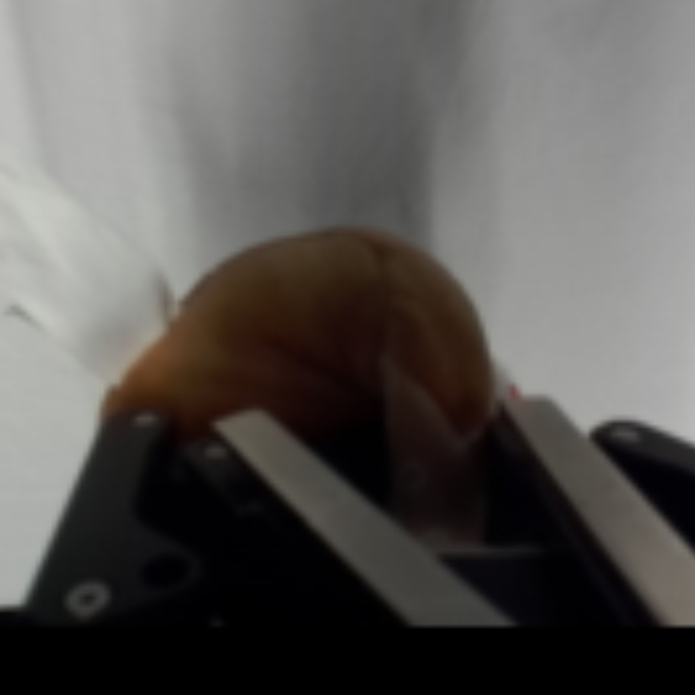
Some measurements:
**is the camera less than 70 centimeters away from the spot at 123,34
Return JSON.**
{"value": true}

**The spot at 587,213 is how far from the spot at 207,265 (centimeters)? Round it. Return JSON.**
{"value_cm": 20}

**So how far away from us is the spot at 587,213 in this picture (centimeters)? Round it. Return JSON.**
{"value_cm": 34}

